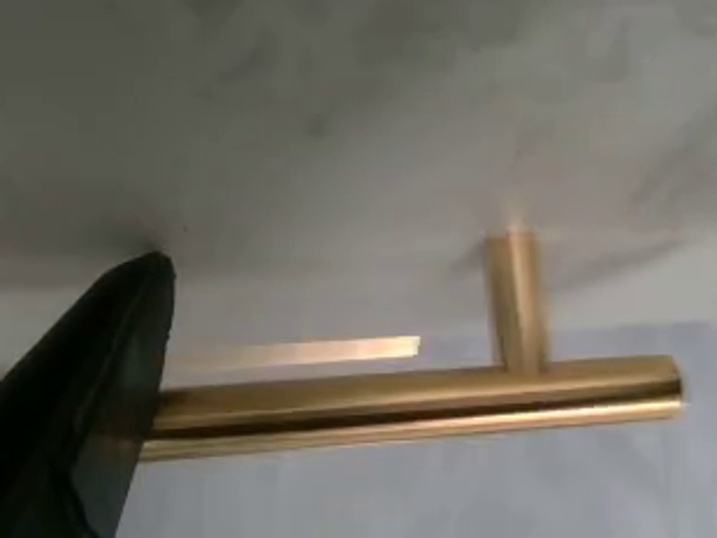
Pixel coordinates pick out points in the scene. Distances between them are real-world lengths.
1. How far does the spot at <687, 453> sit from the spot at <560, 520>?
As the crow flies, the spot at <560, 520> to the spot at <687, 453> is 11 cm.
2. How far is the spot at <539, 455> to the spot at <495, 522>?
The Euclidean distance from the spot at <539, 455> to the spot at <495, 522> measures 5 cm.
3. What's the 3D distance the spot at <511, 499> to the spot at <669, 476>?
Measured point to point, the spot at <511, 499> and the spot at <669, 476> are 12 cm apart.
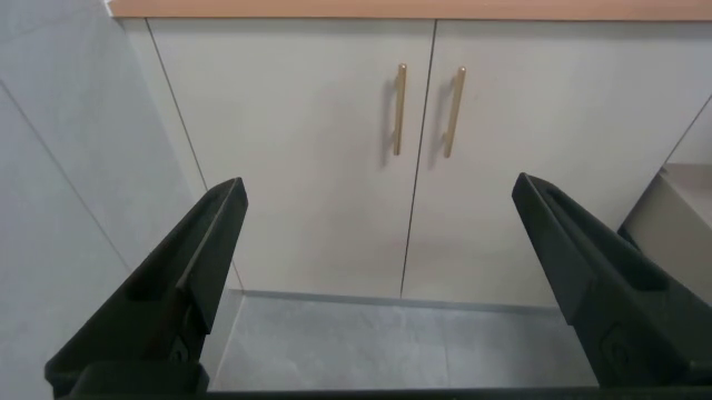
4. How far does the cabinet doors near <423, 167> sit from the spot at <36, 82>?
As the crow flies, the spot at <36, 82> to the cabinet doors near <423, 167> is 50 cm.
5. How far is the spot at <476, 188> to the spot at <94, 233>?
The Euclidean distance from the spot at <476, 188> to the spot at <94, 233> measures 57 cm.
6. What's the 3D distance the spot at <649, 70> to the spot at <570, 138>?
Measured point to point, the spot at <649, 70> and the spot at <570, 138> are 12 cm apart.
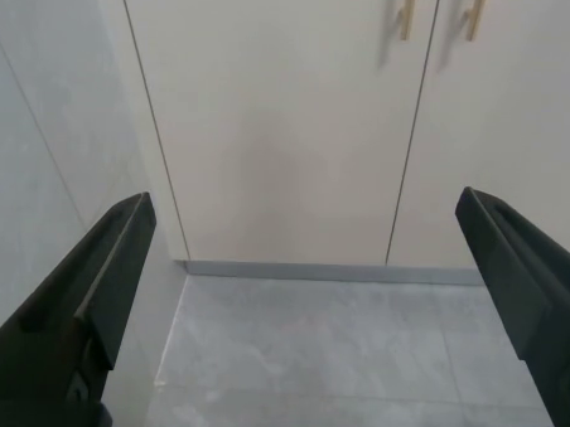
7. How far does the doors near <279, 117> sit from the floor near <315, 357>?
As the crow flies, the floor near <315, 357> to the doors near <279, 117> is 46 cm.
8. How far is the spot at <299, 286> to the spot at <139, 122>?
The Euclidean distance from the spot at <299, 286> to the spot at <139, 122> measures 48 cm.
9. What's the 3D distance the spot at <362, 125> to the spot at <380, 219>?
Measured point to point, the spot at <362, 125> and the spot at <380, 219> are 19 cm apart.
